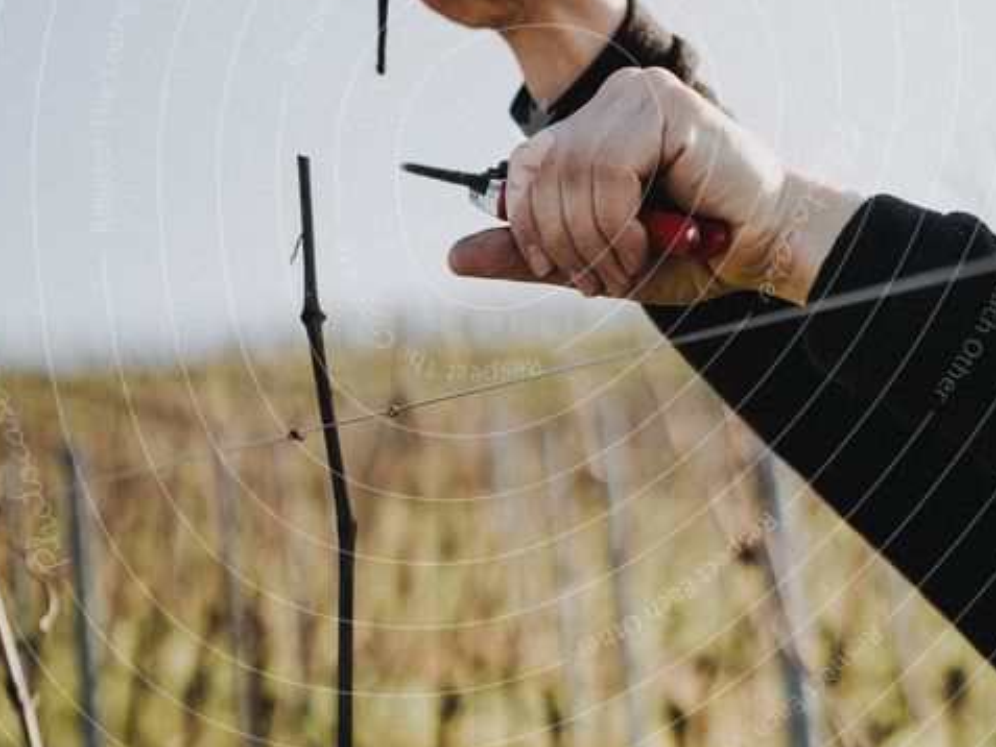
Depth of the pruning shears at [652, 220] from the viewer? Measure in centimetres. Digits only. 115.7
